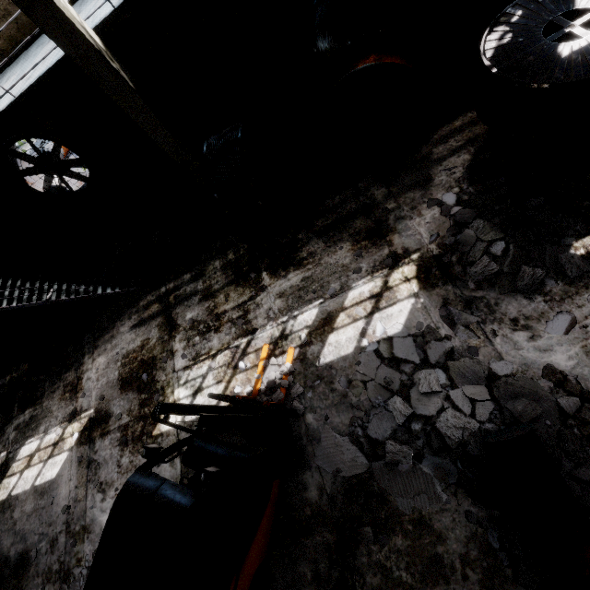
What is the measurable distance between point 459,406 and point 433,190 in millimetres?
4045

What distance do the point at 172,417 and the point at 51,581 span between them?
418 cm

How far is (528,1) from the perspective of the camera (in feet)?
14.4

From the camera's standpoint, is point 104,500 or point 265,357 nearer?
point 265,357

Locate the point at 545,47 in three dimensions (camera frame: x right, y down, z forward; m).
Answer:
(3.40, -3.36, 4.01)

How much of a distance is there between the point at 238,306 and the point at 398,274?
3562 millimetres

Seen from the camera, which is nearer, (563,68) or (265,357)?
(563,68)

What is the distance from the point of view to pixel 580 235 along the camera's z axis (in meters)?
4.59

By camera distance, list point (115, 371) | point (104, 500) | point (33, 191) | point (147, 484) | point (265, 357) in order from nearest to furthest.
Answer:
point (147, 484) → point (265, 357) → point (104, 500) → point (115, 371) → point (33, 191)

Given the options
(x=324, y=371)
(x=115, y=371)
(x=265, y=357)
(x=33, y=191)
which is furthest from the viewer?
(x=33, y=191)

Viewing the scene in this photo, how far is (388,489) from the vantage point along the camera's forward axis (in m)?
4.42

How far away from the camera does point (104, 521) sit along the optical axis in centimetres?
622

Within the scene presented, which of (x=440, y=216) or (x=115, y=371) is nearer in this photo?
(x=440, y=216)

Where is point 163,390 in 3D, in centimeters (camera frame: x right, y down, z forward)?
(-304, 221, 683)

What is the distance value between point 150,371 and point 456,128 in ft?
28.8

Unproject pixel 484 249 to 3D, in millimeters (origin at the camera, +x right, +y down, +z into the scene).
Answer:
(3121, -752, 4859)

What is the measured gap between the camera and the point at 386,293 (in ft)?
18.1

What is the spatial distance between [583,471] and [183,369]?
273 inches

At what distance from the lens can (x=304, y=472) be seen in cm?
498

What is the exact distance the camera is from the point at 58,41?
468 centimetres

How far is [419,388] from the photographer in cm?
454

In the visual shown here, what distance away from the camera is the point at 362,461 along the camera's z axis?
4.69m

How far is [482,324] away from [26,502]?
11.0 meters
